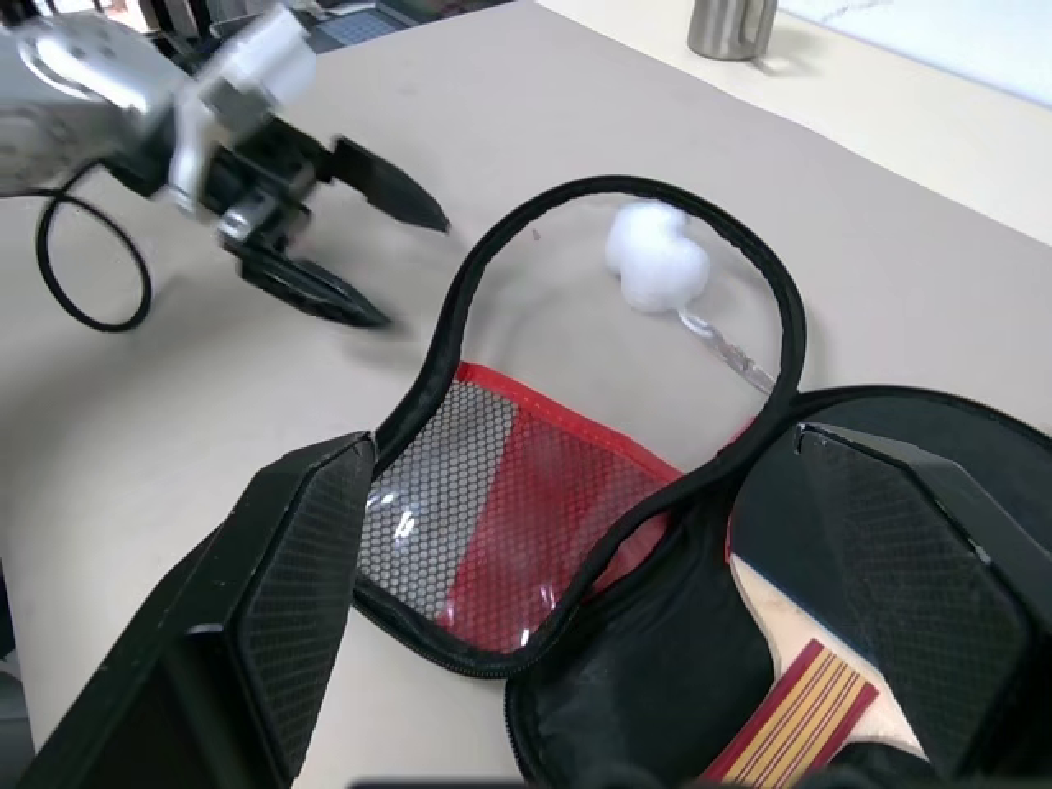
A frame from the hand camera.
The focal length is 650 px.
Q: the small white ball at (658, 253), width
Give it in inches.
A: 1.7
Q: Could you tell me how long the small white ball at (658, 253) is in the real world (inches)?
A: 2.6
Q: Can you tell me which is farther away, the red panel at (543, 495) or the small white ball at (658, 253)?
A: small white ball
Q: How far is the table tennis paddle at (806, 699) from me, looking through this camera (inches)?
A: 8.9
